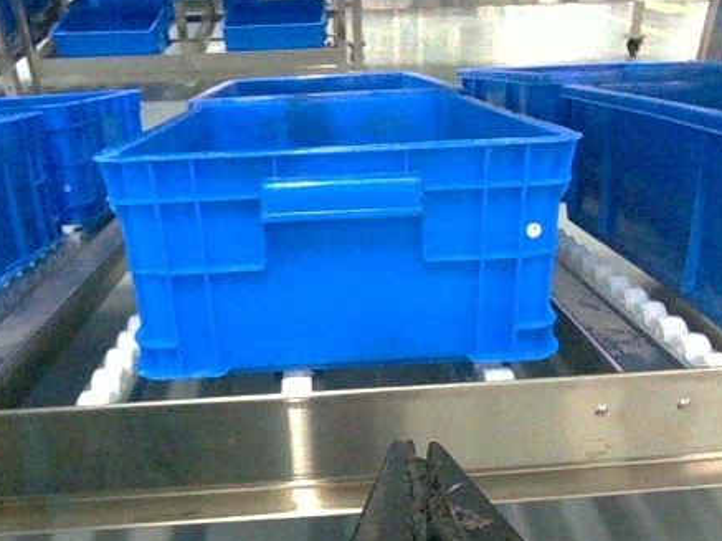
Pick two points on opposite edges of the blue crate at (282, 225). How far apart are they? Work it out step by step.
True size: about 29.1 cm
Endpoints: (125, 234), (557, 211)
Apparent size = sqrt((557 - 125)^2 + (234 - 211)^2) = 433 px
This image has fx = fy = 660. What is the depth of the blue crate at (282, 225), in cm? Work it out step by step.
Depth = focal length * true size / apparent size = 660 * 29.1 / 433 = 44.4 cm
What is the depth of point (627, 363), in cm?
45.7
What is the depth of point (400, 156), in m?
0.424
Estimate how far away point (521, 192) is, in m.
0.437
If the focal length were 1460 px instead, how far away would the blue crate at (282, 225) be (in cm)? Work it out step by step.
Depth = focal length * true size / apparent size = 1460 * 29.1 / 433 = 98.1 cm
